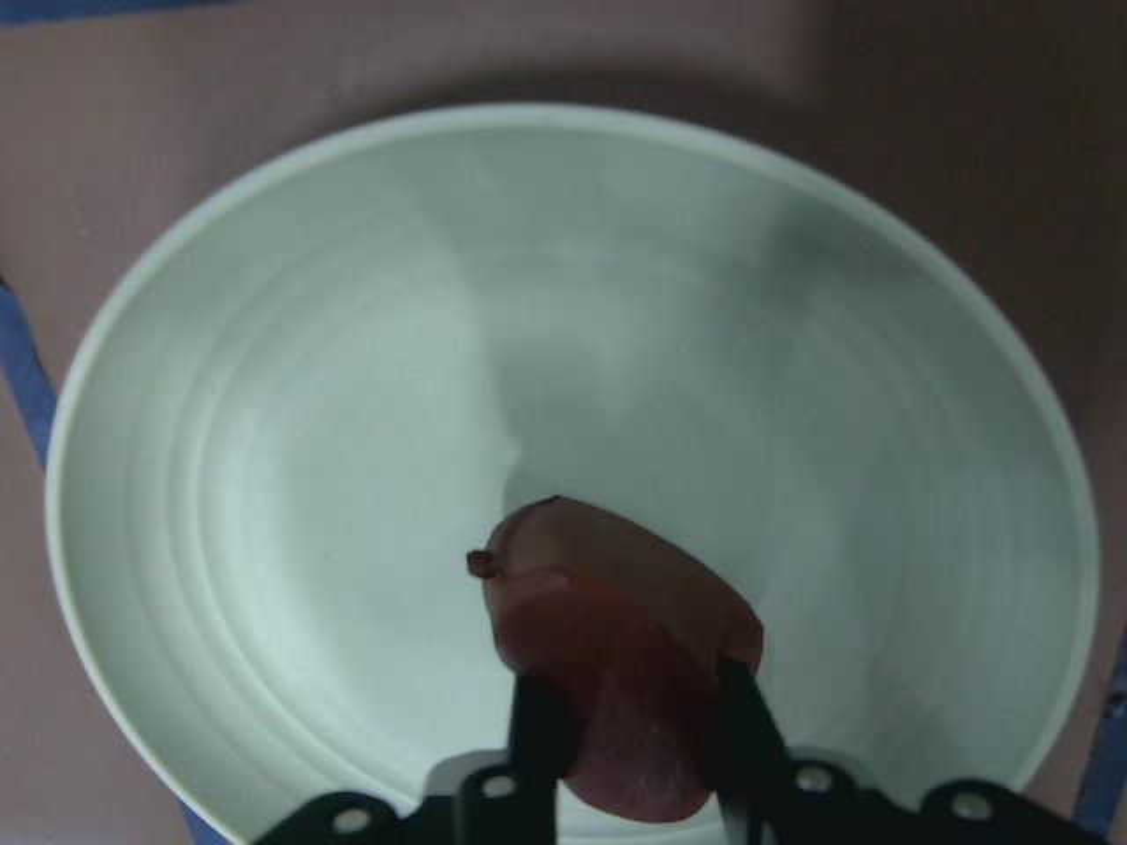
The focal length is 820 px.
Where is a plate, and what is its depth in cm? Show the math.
Location: (448, 317)
Endpoints: (48, 491), (1069, 432)
Apparent size = sqrt((1069 - 48)**2 + (491 - 432)**2) = 1023 px
Actual size ~ 20.3 cm
Distance from the camera = focal length * actual size / apparent size = 820 * 20.3 / 1023 = 16.3 cm
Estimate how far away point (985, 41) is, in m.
0.141
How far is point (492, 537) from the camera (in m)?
0.179
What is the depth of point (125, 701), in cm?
18.3
